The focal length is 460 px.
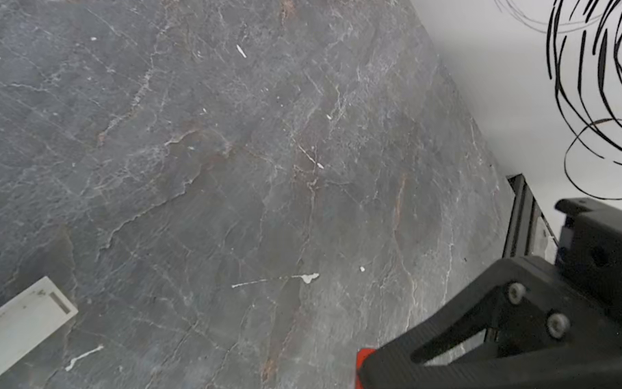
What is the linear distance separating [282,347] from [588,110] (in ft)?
1.817

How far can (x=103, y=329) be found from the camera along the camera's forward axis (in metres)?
0.204

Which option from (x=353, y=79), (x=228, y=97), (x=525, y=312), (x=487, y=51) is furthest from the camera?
(x=487, y=51)

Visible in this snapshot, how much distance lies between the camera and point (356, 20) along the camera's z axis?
0.461 m

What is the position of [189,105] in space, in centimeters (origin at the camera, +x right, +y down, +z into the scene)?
(-6.7, -4.6, 28.0)

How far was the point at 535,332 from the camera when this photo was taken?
0.470ft

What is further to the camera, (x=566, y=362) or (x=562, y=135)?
(x=562, y=135)

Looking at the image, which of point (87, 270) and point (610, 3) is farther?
point (610, 3)

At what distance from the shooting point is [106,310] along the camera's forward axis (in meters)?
0.208

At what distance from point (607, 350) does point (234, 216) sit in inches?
7.96

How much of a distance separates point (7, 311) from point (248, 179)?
0.142 metres

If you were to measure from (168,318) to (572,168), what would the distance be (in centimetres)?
62.3

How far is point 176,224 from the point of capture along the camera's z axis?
9.70 inches

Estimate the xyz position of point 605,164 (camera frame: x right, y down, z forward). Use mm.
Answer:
(427, -42, 615)

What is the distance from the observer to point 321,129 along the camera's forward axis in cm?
36.2

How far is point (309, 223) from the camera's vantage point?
1.030 ft

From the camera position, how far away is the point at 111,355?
0.203 meters

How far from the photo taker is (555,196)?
0.672 meters

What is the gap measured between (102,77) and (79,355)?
0.419 feet

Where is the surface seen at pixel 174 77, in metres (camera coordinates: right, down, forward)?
(-0.075, -0.062, 0.281)

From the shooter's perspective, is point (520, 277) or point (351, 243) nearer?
point (520, 277)

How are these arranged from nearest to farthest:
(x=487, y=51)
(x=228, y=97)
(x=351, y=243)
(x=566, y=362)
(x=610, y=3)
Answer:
(x=566, y=362) < (x=228, y=97) < (x=351, y=243) < (x=610, y=3) < (x=487, y=51)

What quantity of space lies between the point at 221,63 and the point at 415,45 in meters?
0.313
